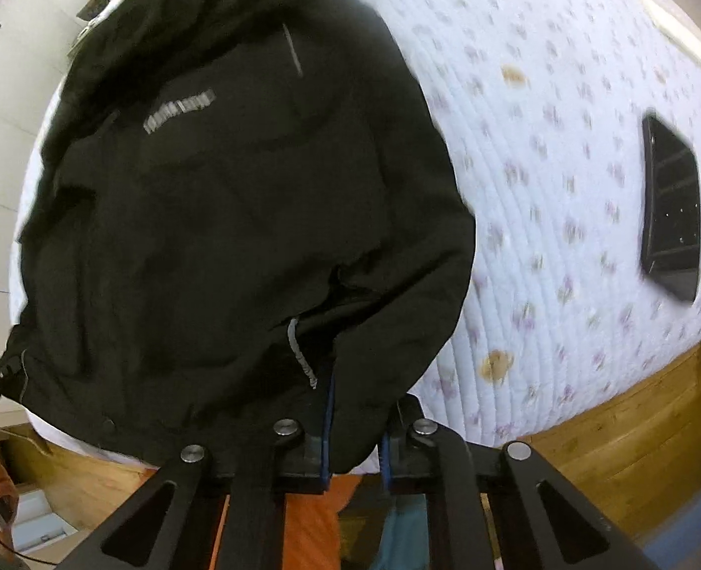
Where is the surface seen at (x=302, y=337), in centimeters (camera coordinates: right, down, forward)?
(-2.4, 2.6, 15.2)

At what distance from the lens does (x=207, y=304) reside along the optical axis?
167 millimetres

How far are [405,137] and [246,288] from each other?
12.2cm

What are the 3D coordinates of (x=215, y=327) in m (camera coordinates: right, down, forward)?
(-0.077, 0.024, 0.163)

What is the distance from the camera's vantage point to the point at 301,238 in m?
0.161

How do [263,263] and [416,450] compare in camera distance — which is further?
[263,263]

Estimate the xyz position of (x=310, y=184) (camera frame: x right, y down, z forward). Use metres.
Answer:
(-0.023, -0.057, 0.166)

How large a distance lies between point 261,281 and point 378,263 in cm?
6.3

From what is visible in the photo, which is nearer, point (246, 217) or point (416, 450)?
point (416, 450)

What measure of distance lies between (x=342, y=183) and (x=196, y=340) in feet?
0.404

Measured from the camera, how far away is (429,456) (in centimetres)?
7.3

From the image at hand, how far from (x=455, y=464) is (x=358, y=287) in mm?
100

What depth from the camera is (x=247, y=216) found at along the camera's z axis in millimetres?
172

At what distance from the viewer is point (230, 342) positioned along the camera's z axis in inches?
6.32

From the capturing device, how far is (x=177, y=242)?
0.588 feet

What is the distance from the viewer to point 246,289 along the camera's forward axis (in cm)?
16.1

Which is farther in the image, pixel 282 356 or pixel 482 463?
pixel 282 356

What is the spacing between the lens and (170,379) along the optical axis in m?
0.166

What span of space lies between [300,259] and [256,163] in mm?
71

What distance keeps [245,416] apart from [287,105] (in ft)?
0.635

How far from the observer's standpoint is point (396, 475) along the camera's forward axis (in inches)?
2.71
